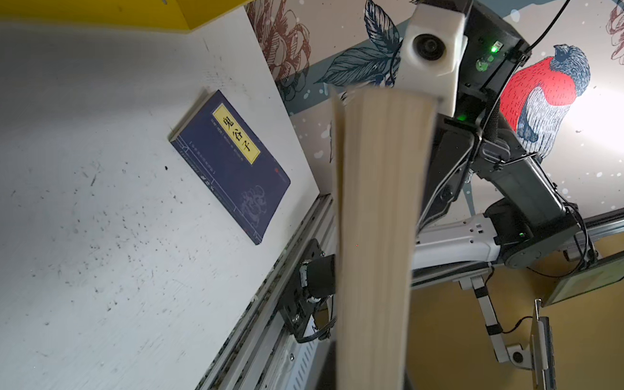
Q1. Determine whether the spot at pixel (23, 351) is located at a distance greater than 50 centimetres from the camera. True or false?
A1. False.

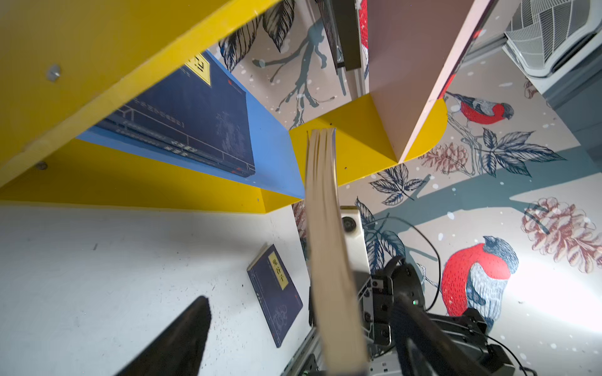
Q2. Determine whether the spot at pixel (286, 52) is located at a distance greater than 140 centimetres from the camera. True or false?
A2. False.

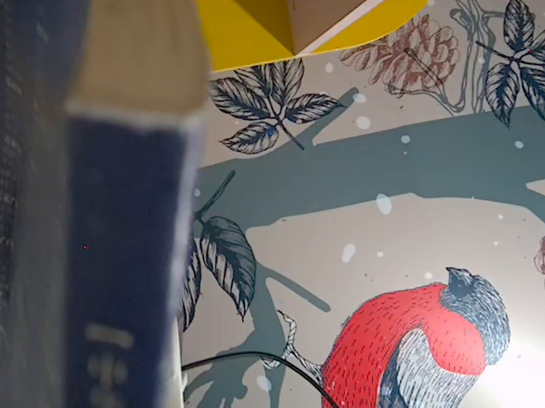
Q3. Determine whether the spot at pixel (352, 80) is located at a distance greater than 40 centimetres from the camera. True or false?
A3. True.

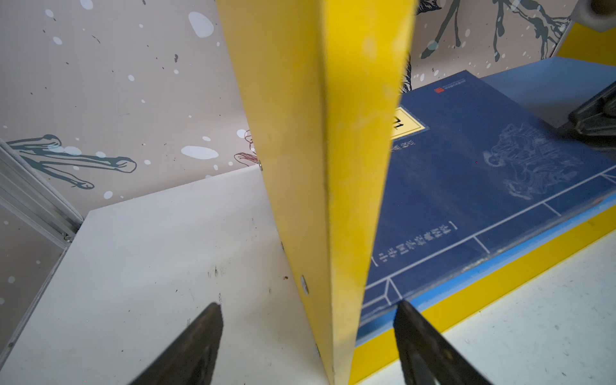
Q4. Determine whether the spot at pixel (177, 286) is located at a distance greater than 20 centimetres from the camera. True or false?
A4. True.

